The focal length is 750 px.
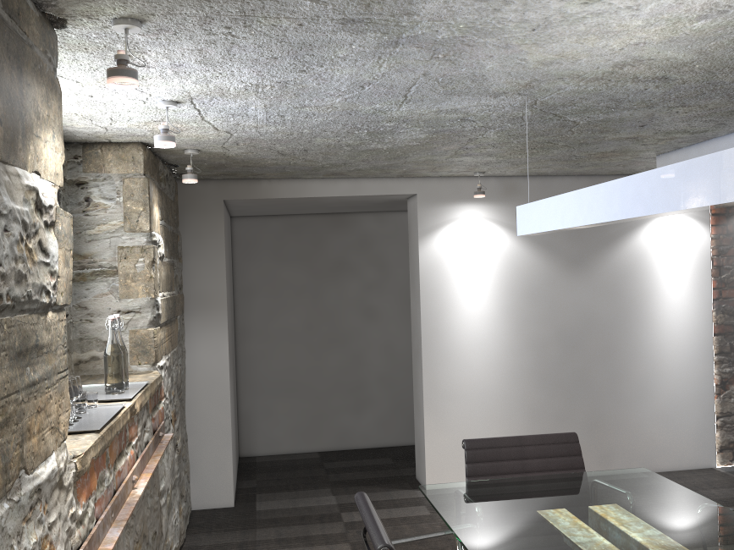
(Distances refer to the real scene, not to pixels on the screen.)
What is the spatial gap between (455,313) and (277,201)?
4.76 feet

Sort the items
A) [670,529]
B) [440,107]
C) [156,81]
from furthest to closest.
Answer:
[440,107]
[156,81]
[670,529]

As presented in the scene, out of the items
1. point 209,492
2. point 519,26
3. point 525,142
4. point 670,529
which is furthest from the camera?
point 209,492

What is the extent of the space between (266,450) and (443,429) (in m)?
1.85

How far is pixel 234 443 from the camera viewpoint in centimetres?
549

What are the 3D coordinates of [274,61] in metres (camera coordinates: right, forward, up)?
(-0.28, 2.27, 0.64)

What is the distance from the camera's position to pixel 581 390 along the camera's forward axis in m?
5.28

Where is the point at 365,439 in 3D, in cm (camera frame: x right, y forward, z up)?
(-1, 643, -141)

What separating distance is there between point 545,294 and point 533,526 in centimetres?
311

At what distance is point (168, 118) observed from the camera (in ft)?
9.04

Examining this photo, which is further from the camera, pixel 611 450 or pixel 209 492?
pixel 611 450

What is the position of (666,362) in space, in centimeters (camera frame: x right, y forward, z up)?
(217, 538, -63)

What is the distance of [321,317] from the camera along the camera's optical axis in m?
6.38

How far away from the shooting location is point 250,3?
5.87 ft

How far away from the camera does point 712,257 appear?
213 inches

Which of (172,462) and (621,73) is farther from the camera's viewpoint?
(172,462)

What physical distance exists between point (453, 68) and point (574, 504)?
1.49 metres

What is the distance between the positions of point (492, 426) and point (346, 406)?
1.61 meters

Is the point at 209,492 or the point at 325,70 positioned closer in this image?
the point at 325,70

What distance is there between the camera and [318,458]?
6.15 metres

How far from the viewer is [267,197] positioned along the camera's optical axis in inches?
195

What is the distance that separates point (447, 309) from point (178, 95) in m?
2.90

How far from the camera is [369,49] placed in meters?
2.17
